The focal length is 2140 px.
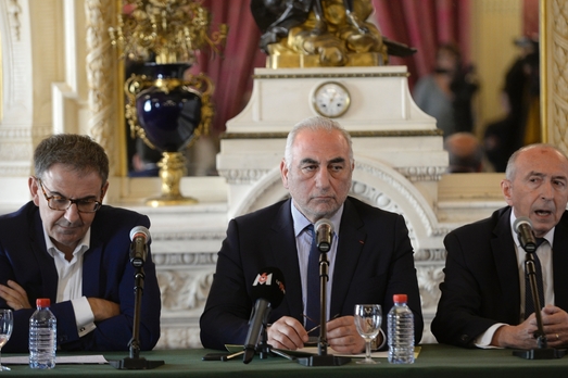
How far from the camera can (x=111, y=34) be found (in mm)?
13333

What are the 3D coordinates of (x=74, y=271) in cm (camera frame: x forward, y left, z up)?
(735, 72, -28)

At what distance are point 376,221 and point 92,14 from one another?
652cm

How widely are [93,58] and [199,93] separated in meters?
0.79

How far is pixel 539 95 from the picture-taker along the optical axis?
14.2m

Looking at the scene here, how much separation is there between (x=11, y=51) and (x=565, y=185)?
23.4 ft

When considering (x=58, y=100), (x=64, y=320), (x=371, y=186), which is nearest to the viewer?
(x=64, y=320)

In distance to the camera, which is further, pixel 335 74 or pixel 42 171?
pixel 335 74

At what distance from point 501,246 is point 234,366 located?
6.96 feet

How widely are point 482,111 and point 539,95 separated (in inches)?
15.4

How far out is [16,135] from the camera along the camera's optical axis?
14028 millimetres

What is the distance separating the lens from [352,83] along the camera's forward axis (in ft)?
40.9

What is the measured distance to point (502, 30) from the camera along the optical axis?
14.2 meters

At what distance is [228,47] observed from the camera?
1441cm

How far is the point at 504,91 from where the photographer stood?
14256mm

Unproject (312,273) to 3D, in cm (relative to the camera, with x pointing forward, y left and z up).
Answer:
(721, -9, -28)

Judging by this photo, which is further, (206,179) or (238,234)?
(206,179)

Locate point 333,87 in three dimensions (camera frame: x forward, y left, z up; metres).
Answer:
(12.43, -0.29, 0.59)

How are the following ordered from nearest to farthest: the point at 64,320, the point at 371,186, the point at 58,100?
the point at 64,320 < the point at 371,186 < the point at 58,100

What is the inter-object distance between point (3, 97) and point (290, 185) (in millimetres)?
7438

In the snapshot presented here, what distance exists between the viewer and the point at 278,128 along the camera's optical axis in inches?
487

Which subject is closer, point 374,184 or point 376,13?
point 374,184

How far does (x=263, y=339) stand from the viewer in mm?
6202
